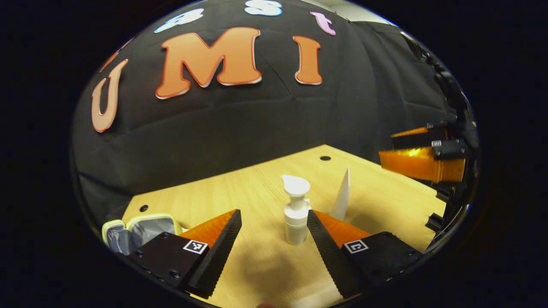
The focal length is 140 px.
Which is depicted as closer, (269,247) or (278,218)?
(269,247)

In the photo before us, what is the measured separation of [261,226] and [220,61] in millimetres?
556

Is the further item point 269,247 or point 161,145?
point 161,145

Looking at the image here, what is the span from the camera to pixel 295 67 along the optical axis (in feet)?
1.380

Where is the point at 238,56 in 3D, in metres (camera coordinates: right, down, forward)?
(-0.118, -0.377, 0.325)

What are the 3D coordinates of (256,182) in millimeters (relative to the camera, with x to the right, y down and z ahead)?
(-59, 102, 450)

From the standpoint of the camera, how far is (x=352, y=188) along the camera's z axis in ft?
1.197

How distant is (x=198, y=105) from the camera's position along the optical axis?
36.4cm

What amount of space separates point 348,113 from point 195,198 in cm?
83.3

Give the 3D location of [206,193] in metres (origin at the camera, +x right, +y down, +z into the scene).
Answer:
(-0.230, 0.149, 0.409)

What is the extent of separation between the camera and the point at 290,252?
7.99 inches

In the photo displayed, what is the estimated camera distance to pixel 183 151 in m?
0.411

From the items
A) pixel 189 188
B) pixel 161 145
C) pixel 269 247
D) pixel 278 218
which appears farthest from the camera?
pixel 189 188

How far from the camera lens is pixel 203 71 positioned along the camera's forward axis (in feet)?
1.018

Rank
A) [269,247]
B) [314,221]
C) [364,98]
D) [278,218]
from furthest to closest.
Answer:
[364,98] > [278,218] > [269,247] > [314,221]

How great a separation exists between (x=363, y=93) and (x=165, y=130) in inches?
38.78

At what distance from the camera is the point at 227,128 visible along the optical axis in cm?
44.4

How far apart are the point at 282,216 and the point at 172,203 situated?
389 millimetres

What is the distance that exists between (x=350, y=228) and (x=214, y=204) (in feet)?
1.237

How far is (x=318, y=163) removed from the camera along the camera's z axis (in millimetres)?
531

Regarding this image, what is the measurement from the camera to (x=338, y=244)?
0.227ft

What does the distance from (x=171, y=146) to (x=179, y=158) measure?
2.42 inches

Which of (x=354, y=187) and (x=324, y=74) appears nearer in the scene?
(x=354, y=187)
